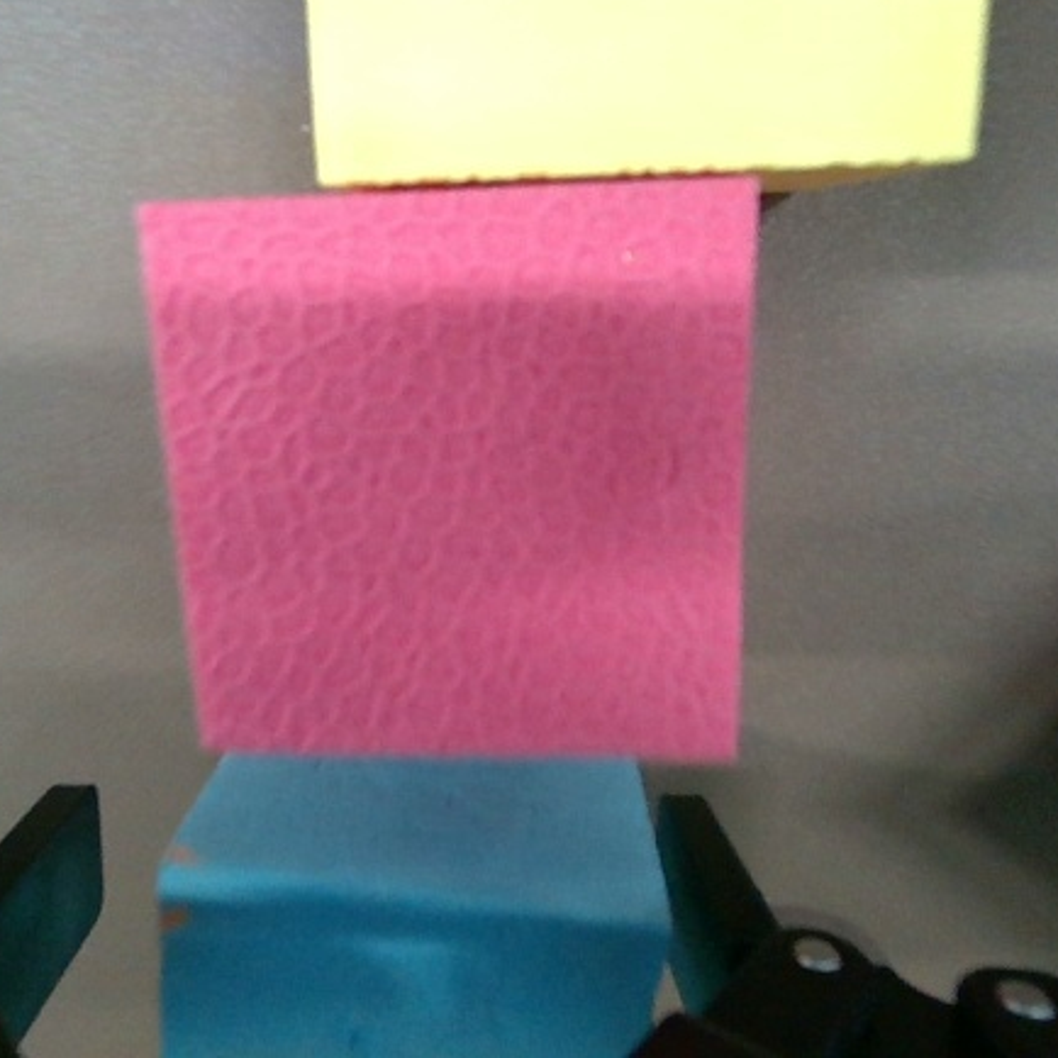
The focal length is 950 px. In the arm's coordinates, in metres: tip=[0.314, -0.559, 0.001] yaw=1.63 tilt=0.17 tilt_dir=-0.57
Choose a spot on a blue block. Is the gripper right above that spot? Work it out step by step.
Blue block: pixel (408, 912)
Spot straight below the gripper: (387, 813)
Gap right in the picture ≈ 0.012 m
Gap up in the picture ≈ 0.024 m (as if seen from straight overhead; perspective puts the point's pixel below the landing spot)
Picture right, in the arm's axes = (cos(yaw), sin(yaw)) = (cos(1.63), sin(1.63)) = (-0.059, 0.998)
Picture up, in the arm's axes = (-sin(yaw), cos(yaw)) = (-0.998, -0.059)
Move = gap right × picture right + gap up × picture up = 0.012 × (-0.059, 0.998) + 0.024 × (-0.998, -0.059) = (-0.025, 0.011) m
Target = tip + move = (0.314, -0.559) + (-0.025, 0.011) = (0.289, -0.548) m
Length of the move = √((-0.025)² + 0.011²) = 0.027 m
Lined up (within 0.02 m)? 0.027 ≥ 0.02, so no
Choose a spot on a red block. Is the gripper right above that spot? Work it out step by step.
Red block: pixel (444, 474)
Spot straight below the gripper: (387, 813)
Gap right in the picture ≈ 0.018 m
Gap up in the picture ≈ 0.077 m
Picture right, in the arm's axes = (cos(yaw), sin(yaw)) = (cos(1.63), sin(1.63)) = (-0.059, 0.998)
Picture up, in the arm's axes = (-sin(yaw), cos(yaw)) = (-0.998, -0.059)
Move = gap right × picture right + gap up × picture up = 0.018 × (-0.059, 0.998) + 0.077 × (-0.998, -0.059) = (-0.078, 0.013) m
Target = tip + move = (0.314, -0.559) + (-0.078, 0.013) = (0.236, -0.546) m
Length of the move = √((-0.078)² + 0.013²) = 0.079 m
Lined up (within 0.02 m)? 0.079 ≥ 0.02, so no
